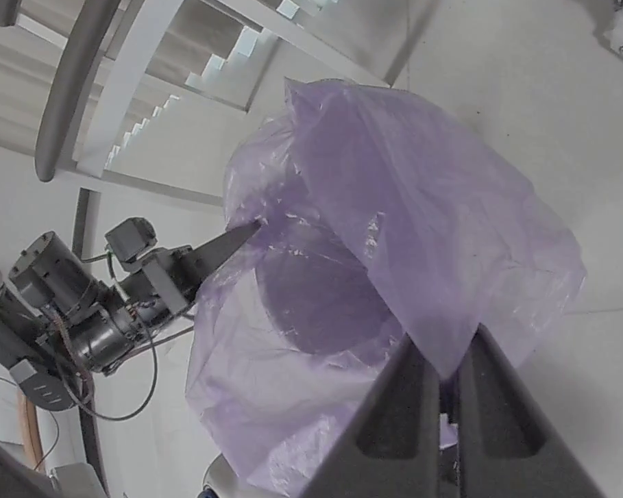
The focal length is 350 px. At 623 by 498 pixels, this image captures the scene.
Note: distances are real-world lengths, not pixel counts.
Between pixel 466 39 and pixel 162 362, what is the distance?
1348mm

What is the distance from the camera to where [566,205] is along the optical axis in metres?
0.340

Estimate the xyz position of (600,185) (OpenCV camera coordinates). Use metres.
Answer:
(0.317, -0.053, 0.306)

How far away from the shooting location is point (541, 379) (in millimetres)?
365

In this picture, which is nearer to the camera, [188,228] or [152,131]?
[188,228]

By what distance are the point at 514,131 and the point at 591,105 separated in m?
0.108

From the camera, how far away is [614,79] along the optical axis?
10.94 inches

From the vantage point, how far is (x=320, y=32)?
742 mm

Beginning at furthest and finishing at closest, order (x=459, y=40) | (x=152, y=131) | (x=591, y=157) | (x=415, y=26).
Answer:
(x=152, y=131), (x=415, y=26), (x=459, y=40), (x=591, y=157)

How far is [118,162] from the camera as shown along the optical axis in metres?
2.212

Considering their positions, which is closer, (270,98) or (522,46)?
(522,46)

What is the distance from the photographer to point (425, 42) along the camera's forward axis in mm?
506

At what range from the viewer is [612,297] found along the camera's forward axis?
30.1 centimetres

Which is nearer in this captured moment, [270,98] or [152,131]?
[270,98]

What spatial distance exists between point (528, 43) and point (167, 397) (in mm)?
1428

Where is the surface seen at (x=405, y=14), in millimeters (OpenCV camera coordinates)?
(150, -425, 543)

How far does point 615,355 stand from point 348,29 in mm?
744

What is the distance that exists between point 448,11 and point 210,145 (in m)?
0.825

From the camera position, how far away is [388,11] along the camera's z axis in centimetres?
57.6

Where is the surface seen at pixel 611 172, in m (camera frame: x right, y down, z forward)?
(0.328, -0.067, 0.294)

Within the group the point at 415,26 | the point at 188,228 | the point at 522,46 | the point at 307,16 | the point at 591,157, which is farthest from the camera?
the point at 188,228

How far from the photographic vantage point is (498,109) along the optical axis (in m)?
0.406

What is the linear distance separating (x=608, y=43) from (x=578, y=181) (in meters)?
0.190
